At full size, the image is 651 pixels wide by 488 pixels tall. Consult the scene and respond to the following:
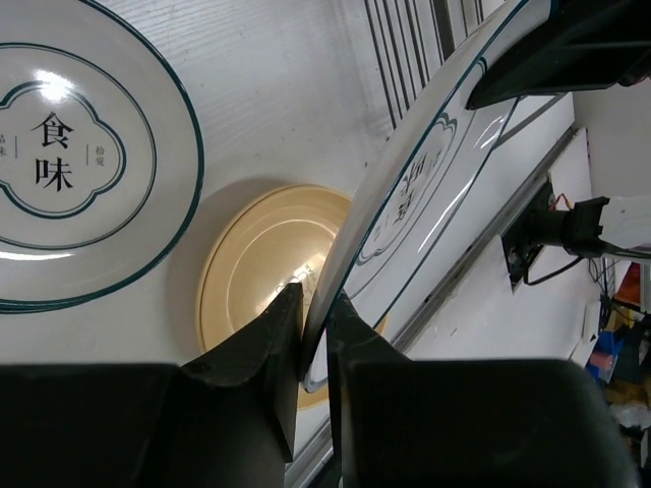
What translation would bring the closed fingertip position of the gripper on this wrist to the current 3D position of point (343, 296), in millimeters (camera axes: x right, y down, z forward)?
(11, -1, -24)

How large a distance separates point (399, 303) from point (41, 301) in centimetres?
36.6

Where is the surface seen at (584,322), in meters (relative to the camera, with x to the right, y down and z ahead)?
(0.661, 0.189, 1.018)

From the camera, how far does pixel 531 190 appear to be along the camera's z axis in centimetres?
68.6

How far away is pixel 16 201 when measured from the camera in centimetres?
22.3

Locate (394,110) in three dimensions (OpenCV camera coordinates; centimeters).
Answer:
(7.2, -15.3, 43.6)

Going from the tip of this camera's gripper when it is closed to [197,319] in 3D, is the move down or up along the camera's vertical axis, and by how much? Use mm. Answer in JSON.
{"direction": "down", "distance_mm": 36}

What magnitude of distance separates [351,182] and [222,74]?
0.163 meters

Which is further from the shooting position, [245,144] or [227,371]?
[245,144]

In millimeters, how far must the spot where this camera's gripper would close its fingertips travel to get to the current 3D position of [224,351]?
66

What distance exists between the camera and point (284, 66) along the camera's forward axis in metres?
0.338

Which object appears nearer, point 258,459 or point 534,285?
point 258,459

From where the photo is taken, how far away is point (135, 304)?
285 millimetres

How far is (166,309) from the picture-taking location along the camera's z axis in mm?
300

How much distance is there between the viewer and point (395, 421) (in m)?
0.031

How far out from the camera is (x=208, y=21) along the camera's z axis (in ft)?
0.952

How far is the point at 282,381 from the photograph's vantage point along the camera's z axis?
94 mm

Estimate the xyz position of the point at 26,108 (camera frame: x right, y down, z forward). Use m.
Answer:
(-0.169, -0.079, 0.220)

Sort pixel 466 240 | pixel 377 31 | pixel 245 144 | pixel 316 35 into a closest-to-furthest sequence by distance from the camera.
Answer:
pixel 245 144
pixel 316 35
pixel 377 31
pixel 466 240

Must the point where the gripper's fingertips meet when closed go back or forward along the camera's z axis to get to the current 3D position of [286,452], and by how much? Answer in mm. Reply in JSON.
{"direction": "back", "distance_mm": 45}

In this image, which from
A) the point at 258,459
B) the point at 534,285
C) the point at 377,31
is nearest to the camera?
the point at 258,459

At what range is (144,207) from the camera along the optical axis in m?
0.266

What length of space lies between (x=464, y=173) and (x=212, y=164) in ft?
0.622

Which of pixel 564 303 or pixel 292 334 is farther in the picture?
pixel 564 303

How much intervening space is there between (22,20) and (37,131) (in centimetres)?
5.9

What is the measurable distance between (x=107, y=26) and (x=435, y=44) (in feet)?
1.192

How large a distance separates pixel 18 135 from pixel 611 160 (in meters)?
0.982
